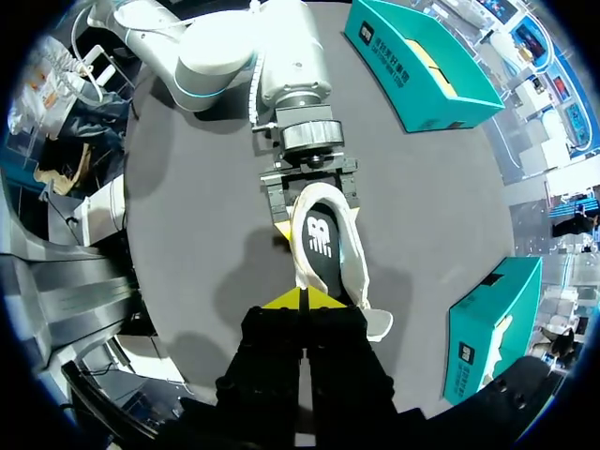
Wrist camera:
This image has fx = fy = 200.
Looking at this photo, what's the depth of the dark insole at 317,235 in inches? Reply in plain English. The dark insole at 317,235 sits 10.9 in from the camera.
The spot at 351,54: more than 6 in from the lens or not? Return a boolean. True
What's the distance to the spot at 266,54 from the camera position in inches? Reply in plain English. The estimated depth of the spot at 266,54 from the camera is 7.7 in.
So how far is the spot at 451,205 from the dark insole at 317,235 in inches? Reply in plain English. Measured point to point, the spot at 451,205 and the dark insole at 317,235 are 12.3 in apart.
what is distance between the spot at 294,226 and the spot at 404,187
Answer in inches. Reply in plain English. The spot at 294,226 and the spot at 404,187 sit about 9.5 in from each other.
